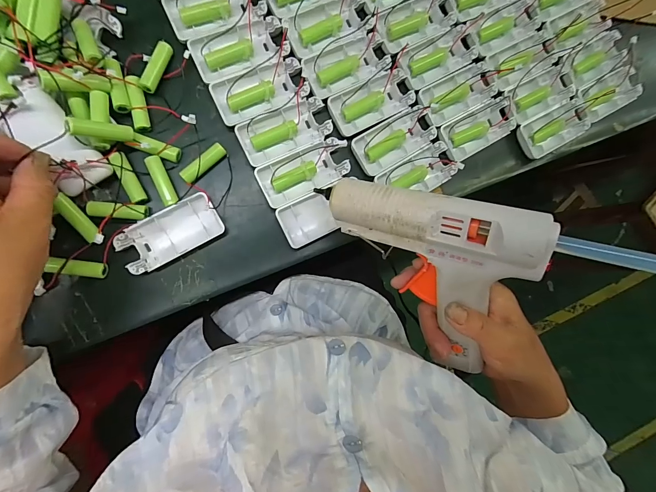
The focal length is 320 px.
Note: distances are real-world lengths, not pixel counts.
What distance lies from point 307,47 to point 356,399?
34.1cm

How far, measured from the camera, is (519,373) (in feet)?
0.886

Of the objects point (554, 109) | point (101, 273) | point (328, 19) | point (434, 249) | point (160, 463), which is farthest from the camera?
point (554, 109)

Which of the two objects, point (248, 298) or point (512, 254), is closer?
point (512, 254)

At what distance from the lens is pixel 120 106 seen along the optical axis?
299mm

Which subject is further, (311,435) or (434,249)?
(434,249)

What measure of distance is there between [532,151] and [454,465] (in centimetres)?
34.6

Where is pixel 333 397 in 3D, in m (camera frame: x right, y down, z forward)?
(0.004, 0.108, 0.228)

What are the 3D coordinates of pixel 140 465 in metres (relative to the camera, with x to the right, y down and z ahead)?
(-0.119, 0.139, 0.203)

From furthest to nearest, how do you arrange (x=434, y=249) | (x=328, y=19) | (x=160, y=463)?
(x=328, y=19) > (x=434, y=249) > (x=160, y=463)

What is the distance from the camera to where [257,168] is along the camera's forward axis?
324mm

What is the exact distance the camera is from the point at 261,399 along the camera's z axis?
8.72 inches

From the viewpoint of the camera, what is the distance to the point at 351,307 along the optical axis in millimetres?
407

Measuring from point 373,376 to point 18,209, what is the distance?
0.268 meters

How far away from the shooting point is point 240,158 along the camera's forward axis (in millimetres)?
333

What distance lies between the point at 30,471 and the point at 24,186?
0.208 meters

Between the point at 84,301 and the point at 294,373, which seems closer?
the point at 294,373

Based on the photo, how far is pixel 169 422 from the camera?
21.2 cm

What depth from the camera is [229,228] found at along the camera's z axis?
1.094 ft

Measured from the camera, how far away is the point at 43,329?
11.73 inches

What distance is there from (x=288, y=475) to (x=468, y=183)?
333 millimetres

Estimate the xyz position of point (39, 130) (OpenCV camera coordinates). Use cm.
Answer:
(-23.4, -9.4, 26.0)

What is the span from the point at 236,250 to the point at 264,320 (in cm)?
8.7
